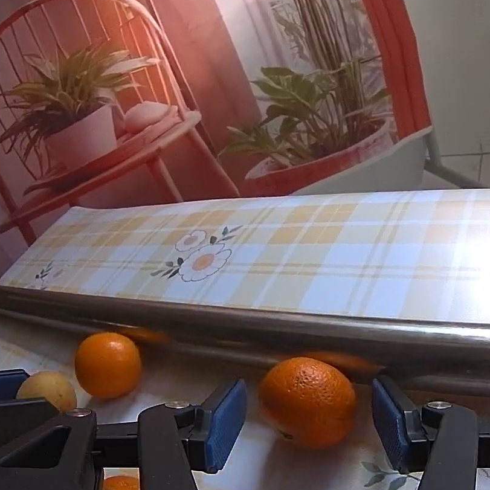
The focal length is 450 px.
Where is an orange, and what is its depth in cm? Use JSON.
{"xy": [307, 397], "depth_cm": 15.4}
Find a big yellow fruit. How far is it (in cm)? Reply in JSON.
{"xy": [52, 386], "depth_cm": 15.9}
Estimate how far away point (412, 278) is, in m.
0.23
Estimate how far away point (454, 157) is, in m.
1.21
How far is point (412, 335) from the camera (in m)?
0.16
